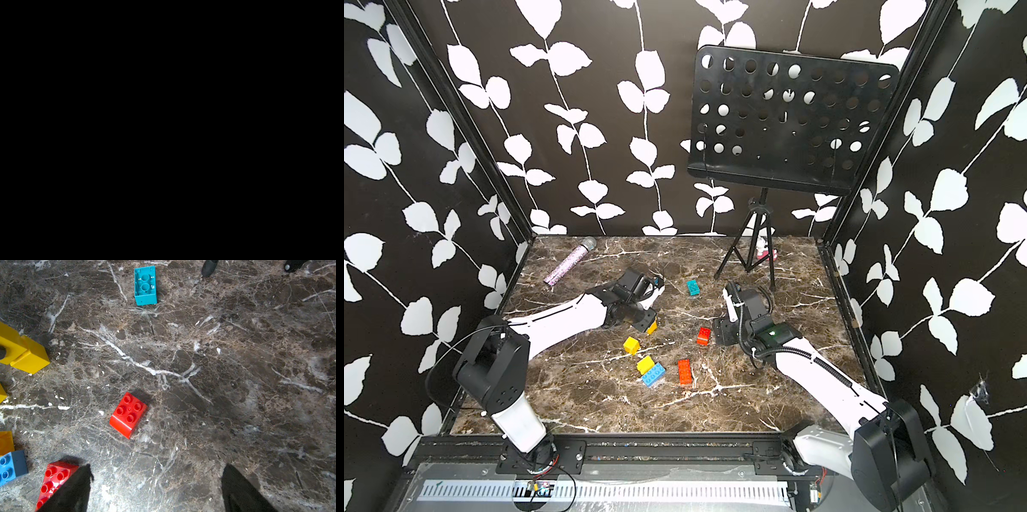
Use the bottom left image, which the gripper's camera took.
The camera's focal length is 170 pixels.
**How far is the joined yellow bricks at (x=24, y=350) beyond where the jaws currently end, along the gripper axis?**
145 mm

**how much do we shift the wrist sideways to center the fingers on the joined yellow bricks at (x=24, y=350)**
167 mm left

